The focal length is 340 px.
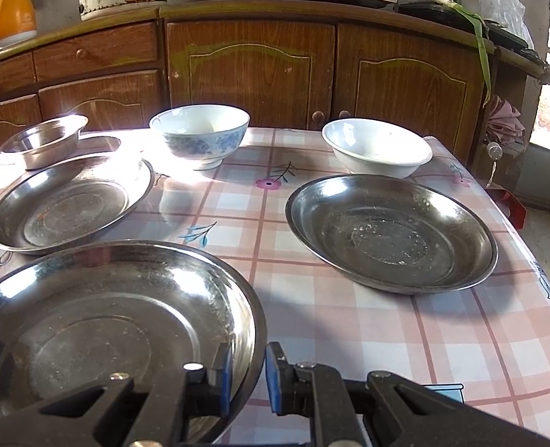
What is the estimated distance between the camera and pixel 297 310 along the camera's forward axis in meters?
0.249

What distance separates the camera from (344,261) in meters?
0.302

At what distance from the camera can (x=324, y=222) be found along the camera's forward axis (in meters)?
0.354

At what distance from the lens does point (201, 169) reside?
1.461 ft

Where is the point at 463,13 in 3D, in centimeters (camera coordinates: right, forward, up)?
(42.9, 57.4, 48.4)

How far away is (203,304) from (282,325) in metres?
0.068

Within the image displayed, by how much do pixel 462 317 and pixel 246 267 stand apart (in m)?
0.190

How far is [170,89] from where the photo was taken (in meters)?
0.741

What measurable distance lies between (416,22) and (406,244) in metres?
0.574

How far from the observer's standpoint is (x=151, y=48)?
0.691 metres

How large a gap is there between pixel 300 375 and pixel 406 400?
3.3 centimetres

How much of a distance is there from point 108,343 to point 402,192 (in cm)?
35.3

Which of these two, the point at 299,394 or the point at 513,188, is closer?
the point at 299,394

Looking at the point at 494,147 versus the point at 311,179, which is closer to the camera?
the point at 311,179

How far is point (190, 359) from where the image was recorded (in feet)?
0.559

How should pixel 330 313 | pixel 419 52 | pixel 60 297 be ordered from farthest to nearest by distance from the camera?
1. pixel 419 52
2. pixel 330 313
3. pixel 60 297

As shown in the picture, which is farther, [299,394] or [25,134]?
[25,134]

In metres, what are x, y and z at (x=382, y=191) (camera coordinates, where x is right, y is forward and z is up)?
(0.129, 0.398, 0.040)

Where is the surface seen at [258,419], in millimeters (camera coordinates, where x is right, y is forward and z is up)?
(-8, 173, -112)

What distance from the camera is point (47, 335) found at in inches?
6.82

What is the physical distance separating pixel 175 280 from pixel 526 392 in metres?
0.271

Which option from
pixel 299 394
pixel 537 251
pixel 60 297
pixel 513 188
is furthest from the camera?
pixel 513 188

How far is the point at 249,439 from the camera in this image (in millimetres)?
163
